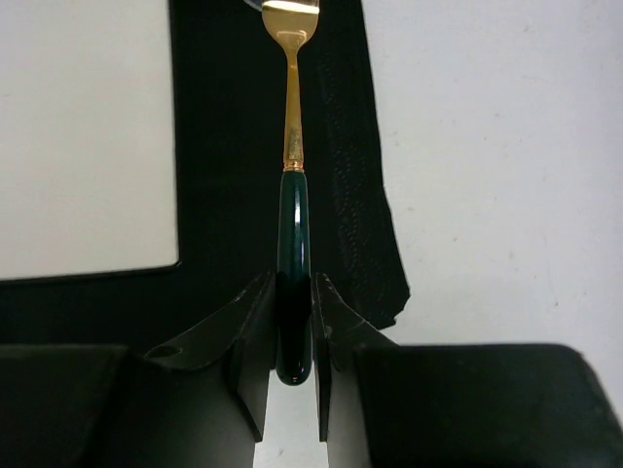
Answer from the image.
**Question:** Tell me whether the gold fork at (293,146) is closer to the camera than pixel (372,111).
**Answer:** Yep.

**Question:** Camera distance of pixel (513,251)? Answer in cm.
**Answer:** Pixel (513,251) sits about 32.4 centimetres away.

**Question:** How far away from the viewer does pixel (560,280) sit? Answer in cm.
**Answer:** I'd estimate 34.0 centimetres.

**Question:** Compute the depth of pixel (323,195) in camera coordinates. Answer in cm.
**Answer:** That's 25.4 centimetres.

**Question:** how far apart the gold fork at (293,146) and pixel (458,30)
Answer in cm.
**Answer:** The distance is about 25.2 centimetres.

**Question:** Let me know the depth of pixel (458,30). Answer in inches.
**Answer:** Pixel (458,30) sits about 12.4 inches away.

